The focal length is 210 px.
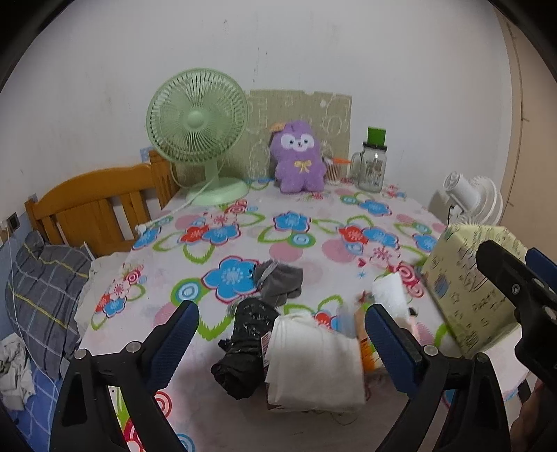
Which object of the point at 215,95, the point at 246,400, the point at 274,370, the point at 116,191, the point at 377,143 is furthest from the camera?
the point at 116,191

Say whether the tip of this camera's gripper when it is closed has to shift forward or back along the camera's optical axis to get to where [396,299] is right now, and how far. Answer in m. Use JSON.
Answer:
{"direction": "forward", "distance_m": 0.053}

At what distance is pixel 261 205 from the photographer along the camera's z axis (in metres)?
0.49

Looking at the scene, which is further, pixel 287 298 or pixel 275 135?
pixel 275 135

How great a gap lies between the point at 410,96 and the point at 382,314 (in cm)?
80.5

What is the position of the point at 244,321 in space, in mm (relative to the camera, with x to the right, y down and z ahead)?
(-35, 76, 196)

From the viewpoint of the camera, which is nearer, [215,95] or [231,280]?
[231,280]

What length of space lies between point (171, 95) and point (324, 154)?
19.12 inches

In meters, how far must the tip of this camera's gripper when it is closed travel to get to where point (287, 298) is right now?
0.13

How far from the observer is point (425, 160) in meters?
0.66

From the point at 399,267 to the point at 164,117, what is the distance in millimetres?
516

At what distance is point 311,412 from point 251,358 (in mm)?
76

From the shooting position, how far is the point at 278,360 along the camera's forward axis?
0.13 m

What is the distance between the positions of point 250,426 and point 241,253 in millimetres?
251

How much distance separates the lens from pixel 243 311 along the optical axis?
0.20 m

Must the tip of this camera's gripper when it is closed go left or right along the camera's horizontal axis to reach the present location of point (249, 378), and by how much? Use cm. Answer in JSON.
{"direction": "left", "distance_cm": 2.5}

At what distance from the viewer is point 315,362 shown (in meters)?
0.14

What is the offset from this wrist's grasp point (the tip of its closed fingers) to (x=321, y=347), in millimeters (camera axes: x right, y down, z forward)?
(31, 45, 18)

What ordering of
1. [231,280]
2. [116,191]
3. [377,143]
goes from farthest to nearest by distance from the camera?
[116,191]
[377,143]
[231,280]

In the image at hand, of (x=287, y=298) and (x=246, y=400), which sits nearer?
(x=246, y=400)

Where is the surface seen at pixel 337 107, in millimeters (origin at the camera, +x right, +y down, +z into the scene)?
(175, -418, 552)

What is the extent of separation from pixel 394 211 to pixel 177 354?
523 mm

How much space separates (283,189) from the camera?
0.55 metres

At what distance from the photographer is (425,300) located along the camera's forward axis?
0.24 m

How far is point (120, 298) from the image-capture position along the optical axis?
0.25 m

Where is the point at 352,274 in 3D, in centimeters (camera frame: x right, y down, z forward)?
(10.3, 4.5, 29.5)

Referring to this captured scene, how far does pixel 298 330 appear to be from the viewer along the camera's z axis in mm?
153
